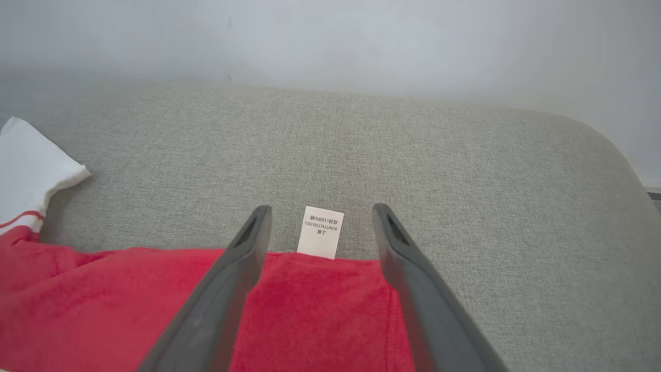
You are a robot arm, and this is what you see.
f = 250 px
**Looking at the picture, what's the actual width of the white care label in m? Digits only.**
0.025

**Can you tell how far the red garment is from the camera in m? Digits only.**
0.140

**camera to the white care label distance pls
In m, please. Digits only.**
0.164

